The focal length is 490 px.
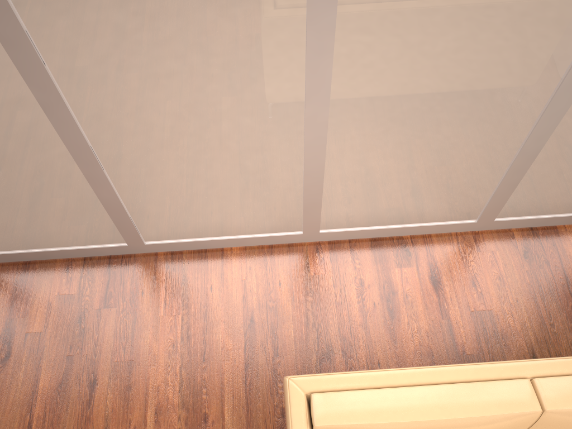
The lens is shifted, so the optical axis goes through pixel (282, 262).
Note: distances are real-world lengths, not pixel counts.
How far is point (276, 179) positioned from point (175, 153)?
0.50 metres

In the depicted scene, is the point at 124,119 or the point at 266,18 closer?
the point at 266,18

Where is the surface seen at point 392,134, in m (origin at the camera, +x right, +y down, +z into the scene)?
(0.49, -0.56, 2.17)

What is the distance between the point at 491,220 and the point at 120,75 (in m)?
2.15

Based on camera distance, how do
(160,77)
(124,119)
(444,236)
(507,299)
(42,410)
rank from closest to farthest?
(160,77)
(124,119)
(42,410)
(507,299)
(444,236)

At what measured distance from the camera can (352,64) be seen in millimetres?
1815

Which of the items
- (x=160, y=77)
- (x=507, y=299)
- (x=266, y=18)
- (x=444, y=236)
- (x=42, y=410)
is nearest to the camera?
(x=266, y=18)

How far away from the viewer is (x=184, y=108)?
195 centimetres

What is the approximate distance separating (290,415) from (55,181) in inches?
60.5

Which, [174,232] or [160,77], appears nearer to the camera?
[160,77]

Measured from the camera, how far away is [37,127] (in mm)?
2000

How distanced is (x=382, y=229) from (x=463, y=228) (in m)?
0.49

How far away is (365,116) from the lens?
81.0 inches

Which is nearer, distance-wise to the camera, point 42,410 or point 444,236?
point 42,410

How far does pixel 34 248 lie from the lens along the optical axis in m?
2.85

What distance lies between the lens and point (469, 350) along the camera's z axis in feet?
8.71

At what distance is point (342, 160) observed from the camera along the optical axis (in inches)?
90.8

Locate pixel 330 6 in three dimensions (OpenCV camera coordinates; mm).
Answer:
(156, -827, 1596)

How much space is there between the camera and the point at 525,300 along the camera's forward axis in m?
2.78

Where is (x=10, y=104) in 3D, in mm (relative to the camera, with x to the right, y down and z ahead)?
(-1037, -603, 1885)

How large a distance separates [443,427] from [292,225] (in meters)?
1.43

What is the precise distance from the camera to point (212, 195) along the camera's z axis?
2.49 meters

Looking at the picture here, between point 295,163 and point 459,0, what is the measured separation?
0.95 meters
